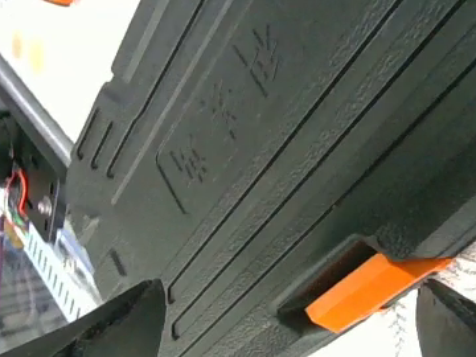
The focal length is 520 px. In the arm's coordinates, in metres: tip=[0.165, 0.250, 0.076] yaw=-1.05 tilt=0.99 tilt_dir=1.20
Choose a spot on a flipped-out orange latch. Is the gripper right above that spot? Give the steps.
Flipped-out orange latch: pixel (370, 286)
Going straight down, the gripper lands at: (300, 286)
Gap right in the image ≈ 0.020 m
Gap up in the image ≈ 0.002 m
Image right, in the arm's axes = (cos(yaw), sin(yaw)) = (cos(-1.05), sin(-1.05)) = (0.498, -0.867)
Image up, in the arm's axes = (-sin(yaw), cos(yaw)) = (0.867, 0.498)
Move = gap right * image right + gap up * image up = 0.020 * (0.498, -0.867) + 0.002 * (0.867, 0.498) = (0.012, -0.016) m
Goal = tip + move = (0.165, 0.250) + (0.012, -0.016) = (0.177, 0.234) m
Distance to move = sqrt(0.012^2 + (-0.016)^2) = 0.02000 m
Lined up (within 0.02 m)? 0.02000 >= 0.02, so no
